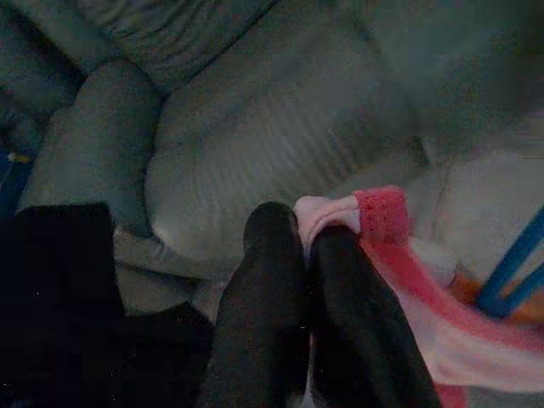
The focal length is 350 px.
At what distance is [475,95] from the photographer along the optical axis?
1.767 feet

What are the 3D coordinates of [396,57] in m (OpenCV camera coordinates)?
(0.182, -0.213, 0.504)

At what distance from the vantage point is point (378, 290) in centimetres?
6.3

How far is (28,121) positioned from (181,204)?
2.379ft

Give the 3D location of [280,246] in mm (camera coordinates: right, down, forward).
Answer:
(1, 9, 71)

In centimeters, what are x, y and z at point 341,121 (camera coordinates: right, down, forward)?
(10.7, -12.6, 54.1)

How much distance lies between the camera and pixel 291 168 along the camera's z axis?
0.59 meters

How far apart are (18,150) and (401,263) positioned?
4.081ft

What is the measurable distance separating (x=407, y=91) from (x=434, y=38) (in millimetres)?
78

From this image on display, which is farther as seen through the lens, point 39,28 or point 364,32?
point 39,28

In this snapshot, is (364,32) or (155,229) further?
(155,229)

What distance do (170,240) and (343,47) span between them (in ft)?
1.63

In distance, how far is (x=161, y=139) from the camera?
840mm

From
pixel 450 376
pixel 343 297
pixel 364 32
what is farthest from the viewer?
pixel 364 32

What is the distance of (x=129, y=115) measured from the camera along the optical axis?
2.726 ft

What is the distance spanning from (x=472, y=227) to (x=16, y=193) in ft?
3.84

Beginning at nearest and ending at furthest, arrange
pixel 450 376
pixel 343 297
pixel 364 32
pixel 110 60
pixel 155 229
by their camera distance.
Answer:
pixel 343 297 → pixel 450 376 → pixel 364 32 → pixel 155 229 → pixel 110 60

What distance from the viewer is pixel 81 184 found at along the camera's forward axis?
71.1cm

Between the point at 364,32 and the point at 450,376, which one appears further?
the point at 364,32

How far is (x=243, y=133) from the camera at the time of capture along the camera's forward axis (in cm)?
63.1

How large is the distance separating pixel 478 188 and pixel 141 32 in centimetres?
88.2

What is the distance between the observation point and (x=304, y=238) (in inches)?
3.10

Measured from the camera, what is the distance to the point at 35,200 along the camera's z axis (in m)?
0.81
